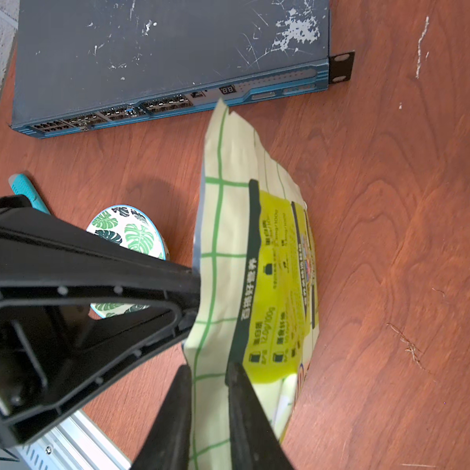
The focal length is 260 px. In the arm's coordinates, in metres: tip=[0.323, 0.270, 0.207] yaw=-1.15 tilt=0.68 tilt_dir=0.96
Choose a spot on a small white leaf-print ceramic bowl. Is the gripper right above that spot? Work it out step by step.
Small white leaf-print ceramic bowl: pixel (120, 224)
Where the gripper would land: (215, 381)
Offset right in the image ≈ -0.189 m
Offset up in the image ≈ 0.080 m
Image right, in the arm's axes = (cos(yaw), sin(yaw)) = (cos(-1.15), sin(-1.15)) = (0.408, -0.913)
Image up, in the arm's axes = (-sin(yaw), cos(yaw)) = (0.913, 0.408)
Move = offset right × image right + offset up × image up = -0.189 × (0.408, -0.913) + 0.080 × (0.913, 0.408) = (-0.004, 0.205) m
New position = tip + move = (0.323, 0.270) + (-0.004, 0.205) = (0.319, 0.475) m
Length of the move = √((-0.004)² + 0.205²) = 0.205 m
Lined up (within 0.02 m)? 0.205 ≥ 0.02, so no
